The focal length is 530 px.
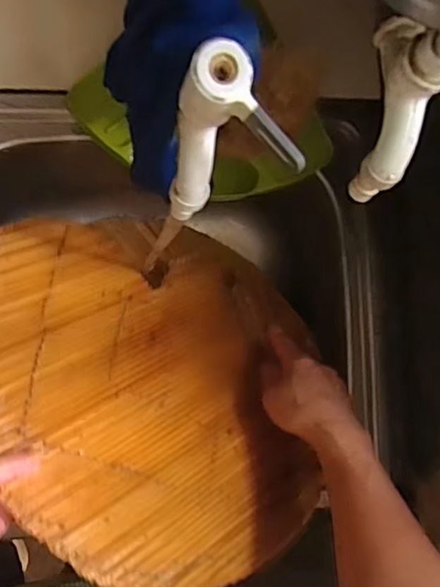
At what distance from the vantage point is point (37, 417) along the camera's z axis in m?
0.41

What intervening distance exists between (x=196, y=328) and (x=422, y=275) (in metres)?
0.24

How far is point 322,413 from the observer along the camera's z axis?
1.470 feet

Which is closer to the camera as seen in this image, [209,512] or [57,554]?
[57,554]

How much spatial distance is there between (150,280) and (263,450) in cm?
20.2

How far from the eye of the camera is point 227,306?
58.1 cm

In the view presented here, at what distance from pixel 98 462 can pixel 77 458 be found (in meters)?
0.02

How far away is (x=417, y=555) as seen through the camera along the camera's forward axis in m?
0.36

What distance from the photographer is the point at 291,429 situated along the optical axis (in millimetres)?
466

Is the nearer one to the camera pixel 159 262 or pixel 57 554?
pixel 57 554

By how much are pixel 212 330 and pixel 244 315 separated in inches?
1.62

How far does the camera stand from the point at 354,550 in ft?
1.25

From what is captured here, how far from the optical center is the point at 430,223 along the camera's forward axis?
1.993 feet

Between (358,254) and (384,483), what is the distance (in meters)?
0.27

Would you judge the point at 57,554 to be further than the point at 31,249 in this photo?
No

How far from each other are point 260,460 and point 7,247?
30.6 centimetres

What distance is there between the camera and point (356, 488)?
0.40m

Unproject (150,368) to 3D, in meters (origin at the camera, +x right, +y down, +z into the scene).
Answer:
(-0.066, 0.071, 0.491)

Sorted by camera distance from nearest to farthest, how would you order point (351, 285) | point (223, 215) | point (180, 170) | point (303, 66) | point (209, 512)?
point (180, 170), point (209, 512), point (303, 66), point (351, 285), point (223, 215)

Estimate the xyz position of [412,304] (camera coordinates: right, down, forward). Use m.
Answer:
(0.199, 0.019, 0.605)

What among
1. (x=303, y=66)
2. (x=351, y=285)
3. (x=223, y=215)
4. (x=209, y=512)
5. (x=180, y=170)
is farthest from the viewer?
(x=223, y=215)

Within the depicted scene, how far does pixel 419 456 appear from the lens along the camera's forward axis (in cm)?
55.3

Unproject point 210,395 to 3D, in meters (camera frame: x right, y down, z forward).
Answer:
(-0.010, 0.101, 0.510)
